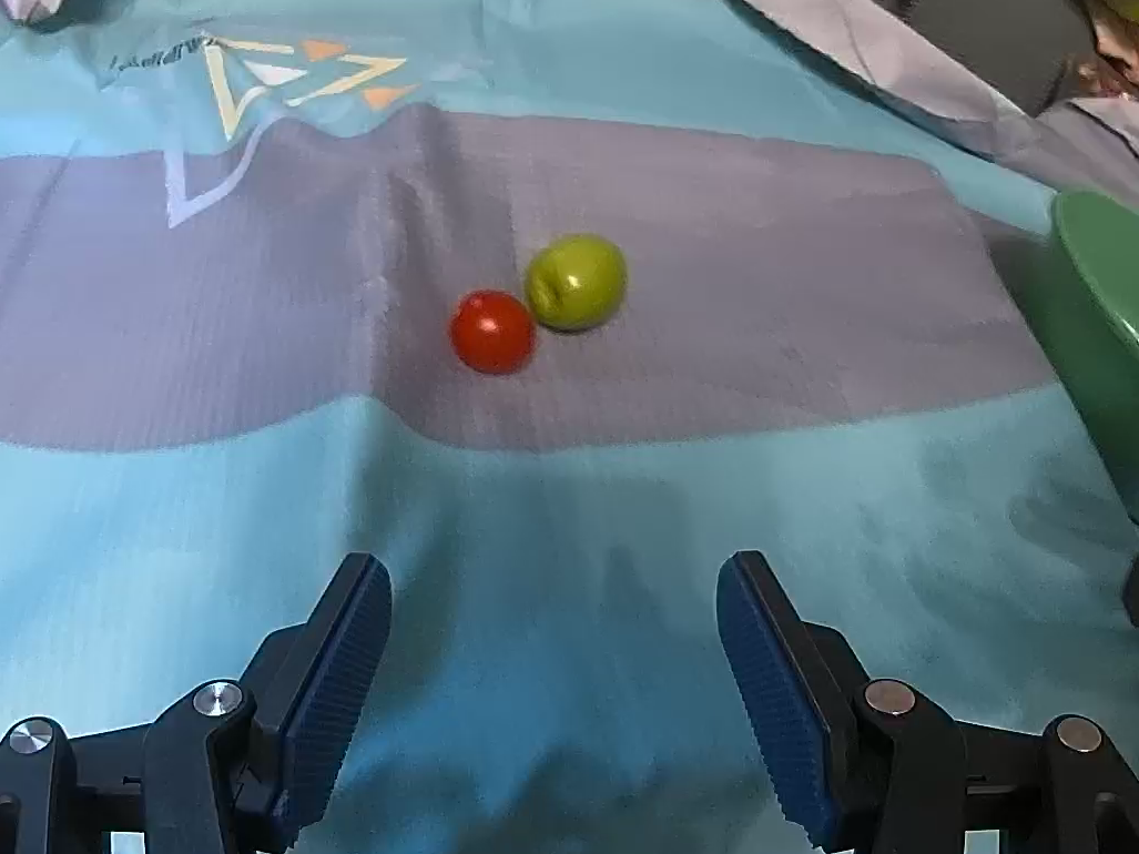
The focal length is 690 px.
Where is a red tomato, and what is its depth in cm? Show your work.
Pixel: (490, 332)
Edge pixels: (448, 332), (536, 332)
Size in the image = 536 - 448 = 88 px
Physical size ≈ 2.9 cm
Distance from the camera = focal length * physical size / size in the image = 690 * 2.9 / 88 = 22.7 cm
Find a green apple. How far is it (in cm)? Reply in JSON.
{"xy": [577, 281], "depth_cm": 23.4}
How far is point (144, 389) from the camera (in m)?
0.196
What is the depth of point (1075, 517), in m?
0.208
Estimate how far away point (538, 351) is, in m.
0.242
